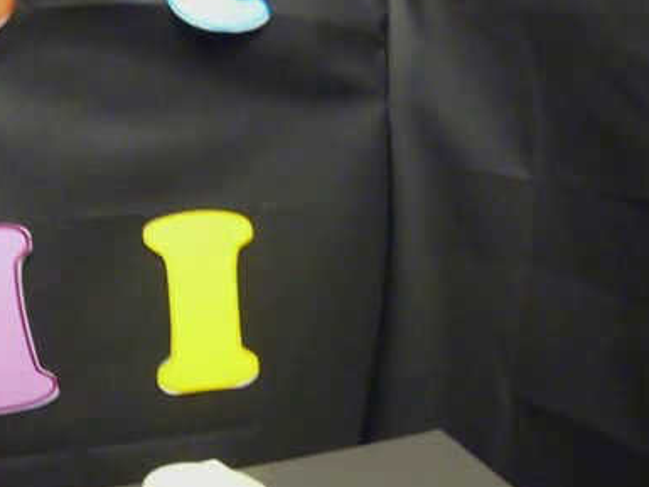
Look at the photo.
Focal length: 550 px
Prompt: the surface at (304, 287) further than 120 centimetres from cam
Write 1 for yes and 0 for no.
Response: 0

Prompt: Please tell me the depth of the surface at (477, 198) as seen from the camera. Round it.
Response: 83 centimetres

Prompt: Let me know the depth of the surface at (375, 285). Round it.
Response: 94 centimetres

Prompt: What is the distance between the camera and the surface at (469, 61)? Round it.
Response: 81 centimetres

Prompt: What's the straight distance from the surface at (93, 425) over to the surface at (469, 61)? Round it.
Response: 88 centimetres

Prompt: The surface at (93, 425) is how far from the camera? Round it.
Response: 73 centimetres

